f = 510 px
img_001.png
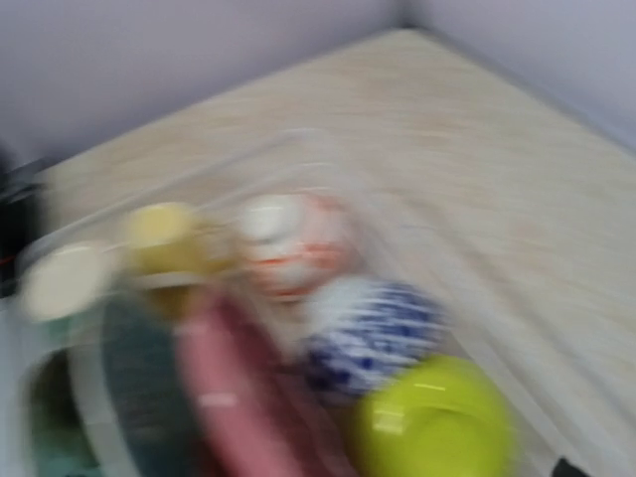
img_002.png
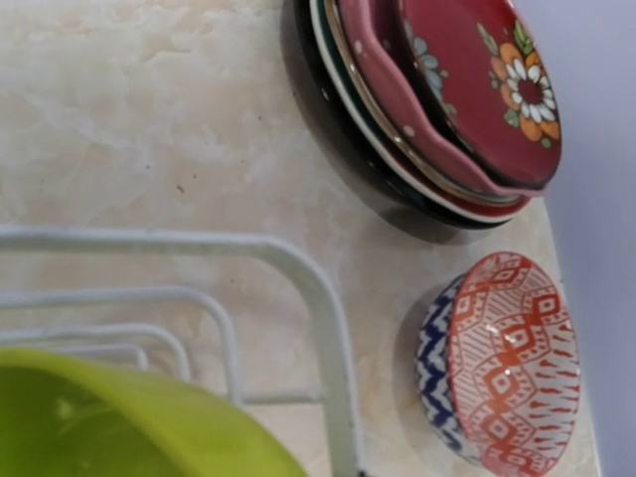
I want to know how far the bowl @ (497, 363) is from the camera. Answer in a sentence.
It's about 29.2 cm away.
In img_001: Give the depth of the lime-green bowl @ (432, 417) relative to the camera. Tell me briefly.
Approximately 27.8 cm.
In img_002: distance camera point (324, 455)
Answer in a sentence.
The camera is 22.7 cm from point (324, 455).
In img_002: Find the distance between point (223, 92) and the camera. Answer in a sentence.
The depth is 24.6 cm.
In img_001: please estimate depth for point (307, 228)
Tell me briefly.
43.7 cm from the camera.
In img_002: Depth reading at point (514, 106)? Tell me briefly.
Roughly 30.2 cm.
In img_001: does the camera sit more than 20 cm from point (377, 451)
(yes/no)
Yes
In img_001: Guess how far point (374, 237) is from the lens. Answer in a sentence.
Its depth is about 54.1 cm.
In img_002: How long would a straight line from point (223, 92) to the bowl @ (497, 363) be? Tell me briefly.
Roughly 22.0 cm.
